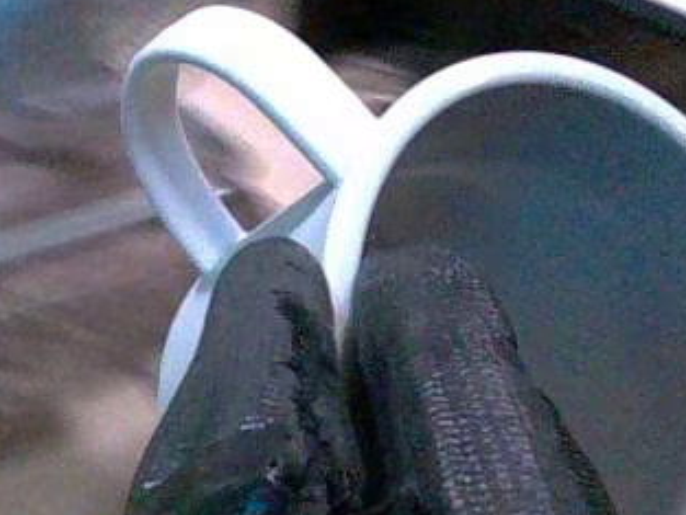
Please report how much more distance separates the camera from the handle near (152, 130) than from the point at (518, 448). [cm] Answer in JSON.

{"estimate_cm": 6.7}

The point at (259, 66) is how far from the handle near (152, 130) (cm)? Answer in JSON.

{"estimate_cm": 2.8}

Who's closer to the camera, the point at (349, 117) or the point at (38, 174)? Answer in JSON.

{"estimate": "point at (349, 117)"}

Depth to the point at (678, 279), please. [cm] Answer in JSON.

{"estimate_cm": 12.7}

